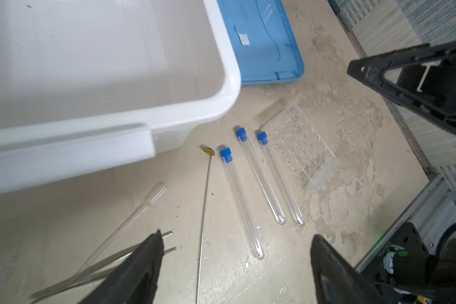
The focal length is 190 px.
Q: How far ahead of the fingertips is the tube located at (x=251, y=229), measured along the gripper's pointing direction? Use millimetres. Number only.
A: 135
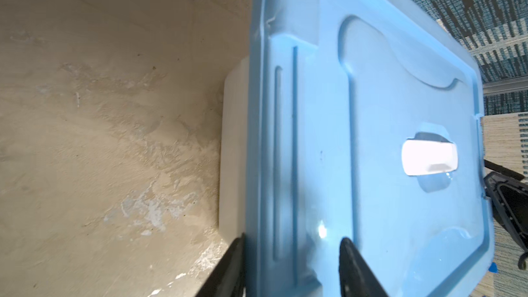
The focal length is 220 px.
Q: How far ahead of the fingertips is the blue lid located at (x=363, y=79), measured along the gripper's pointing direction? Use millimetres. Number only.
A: 73
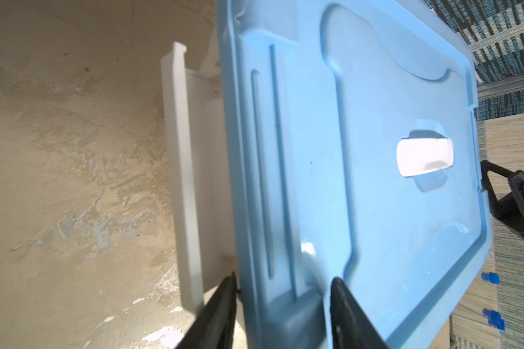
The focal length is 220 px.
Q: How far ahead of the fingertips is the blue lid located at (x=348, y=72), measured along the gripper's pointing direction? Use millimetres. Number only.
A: 76
